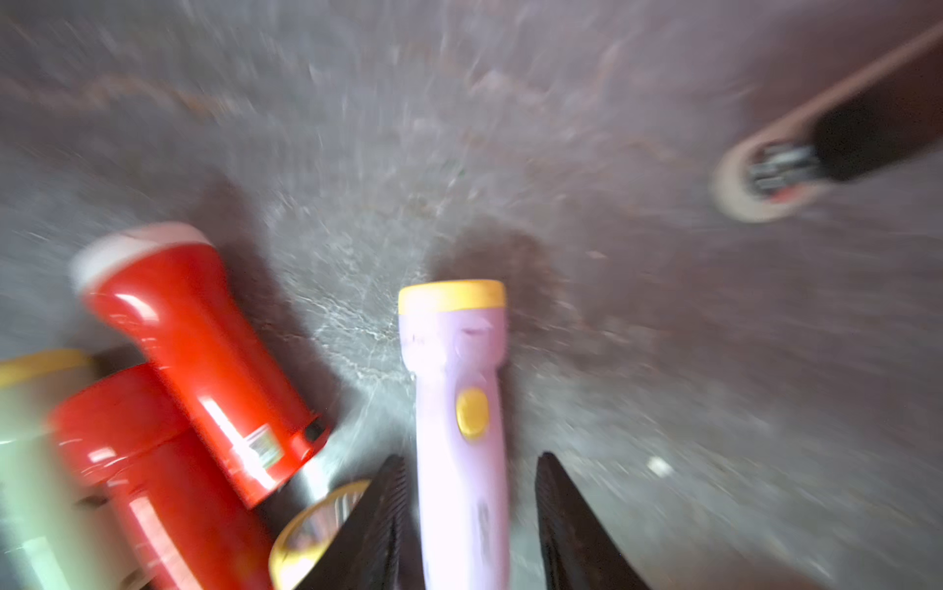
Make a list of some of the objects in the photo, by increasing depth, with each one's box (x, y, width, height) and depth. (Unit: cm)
- yellow round object: [269, 480, 101, 110]; 12.6 cm
- yellow round object: [456, 388, 34, 53]; 12.6 cm
- yellow round object: [399, 280, 107, 35]; 12.7 cm
- red flashlight: [51, 364, 221, 226]; 13.6 cm
- red flashlight: [72, 222, 256, 286]; 13.7 cm

